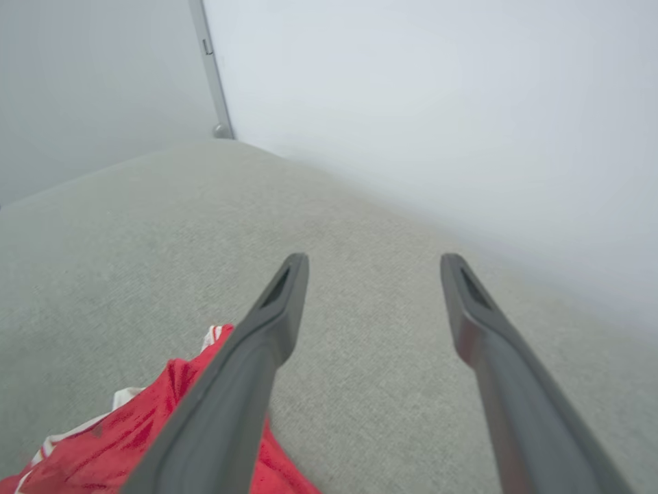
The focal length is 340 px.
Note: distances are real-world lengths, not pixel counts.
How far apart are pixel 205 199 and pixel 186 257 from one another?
5.03 inches

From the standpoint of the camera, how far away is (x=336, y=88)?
653 millimetres

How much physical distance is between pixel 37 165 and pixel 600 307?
1136 millimetres

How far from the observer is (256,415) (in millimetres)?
71

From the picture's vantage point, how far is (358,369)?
0.909 ft

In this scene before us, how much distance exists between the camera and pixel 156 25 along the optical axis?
2.651ft

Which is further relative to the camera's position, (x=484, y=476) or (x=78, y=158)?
(x=78, y=158)

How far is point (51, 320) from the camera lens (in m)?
0.341

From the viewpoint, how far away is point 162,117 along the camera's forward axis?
921mm

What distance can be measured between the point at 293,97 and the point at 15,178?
62.9 centimetres

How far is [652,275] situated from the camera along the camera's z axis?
0.385 m

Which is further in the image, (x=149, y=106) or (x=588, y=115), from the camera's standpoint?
(x=149, y=106)

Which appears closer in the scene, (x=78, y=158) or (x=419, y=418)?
(x=419, y=418)

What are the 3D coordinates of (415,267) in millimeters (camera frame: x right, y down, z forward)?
(99, 22, 374)

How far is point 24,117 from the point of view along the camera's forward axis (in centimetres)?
72.9

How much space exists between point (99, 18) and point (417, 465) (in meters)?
0.981

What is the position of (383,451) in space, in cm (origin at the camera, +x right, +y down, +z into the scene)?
(3.8, 14.3, 22.9)

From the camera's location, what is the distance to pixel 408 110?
1.815 ft

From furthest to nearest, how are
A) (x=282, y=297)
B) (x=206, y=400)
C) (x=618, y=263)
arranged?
1. (x=618, y=263)
2. (x=282, y=297)
3. (x=206, y=400)

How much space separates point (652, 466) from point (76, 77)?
1090 millimetres

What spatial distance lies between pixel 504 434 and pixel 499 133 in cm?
49.2

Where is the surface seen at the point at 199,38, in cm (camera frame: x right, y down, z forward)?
(-33.5, -54.1, 88.3)

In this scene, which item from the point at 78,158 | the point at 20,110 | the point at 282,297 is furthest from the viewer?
the point at 78,158
